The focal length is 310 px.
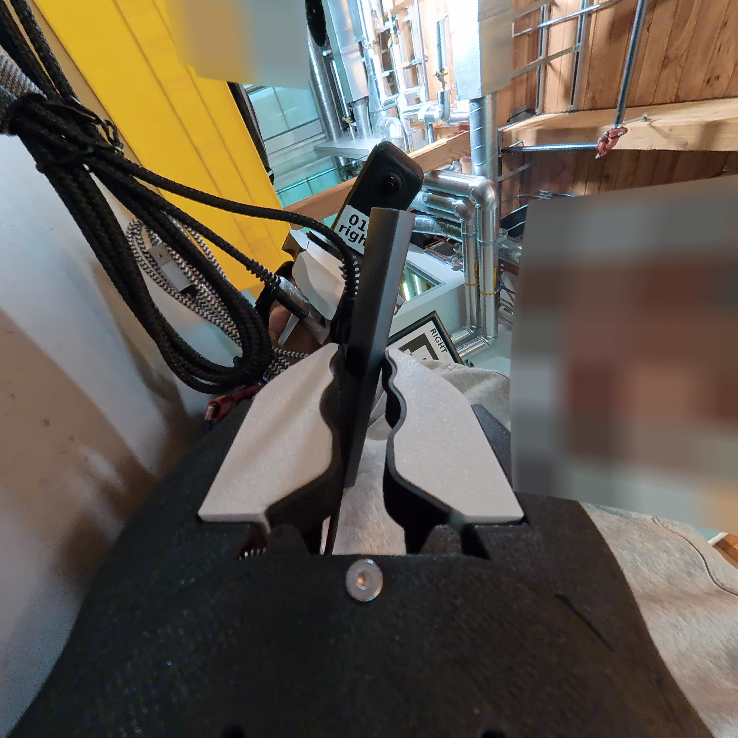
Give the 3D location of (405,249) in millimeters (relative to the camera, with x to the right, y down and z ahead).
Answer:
(13, -42, 107)

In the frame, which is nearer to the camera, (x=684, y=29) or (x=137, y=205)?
(x=137, y=205)

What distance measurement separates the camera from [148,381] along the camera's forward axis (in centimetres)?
13.4

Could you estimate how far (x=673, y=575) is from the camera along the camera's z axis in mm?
263

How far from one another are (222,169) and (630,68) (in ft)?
7.876

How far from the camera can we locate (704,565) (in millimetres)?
267

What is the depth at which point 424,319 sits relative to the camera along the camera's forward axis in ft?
3.440

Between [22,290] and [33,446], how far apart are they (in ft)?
0.172

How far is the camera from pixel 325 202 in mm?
2713

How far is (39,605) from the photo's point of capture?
0.061m

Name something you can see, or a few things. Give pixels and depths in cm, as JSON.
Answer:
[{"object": "dark grey hub-like slab", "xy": [375, 319], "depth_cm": 11.5}]

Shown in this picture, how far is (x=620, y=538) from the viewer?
0.285 meters

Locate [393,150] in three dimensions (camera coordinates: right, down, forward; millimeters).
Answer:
(17, -157, 222)

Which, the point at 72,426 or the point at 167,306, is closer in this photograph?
the point at 72,426

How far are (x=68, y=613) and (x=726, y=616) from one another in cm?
40.8

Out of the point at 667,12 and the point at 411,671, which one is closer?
the point at 411,671

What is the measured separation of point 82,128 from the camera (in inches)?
3.44

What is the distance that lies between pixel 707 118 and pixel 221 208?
2.691m
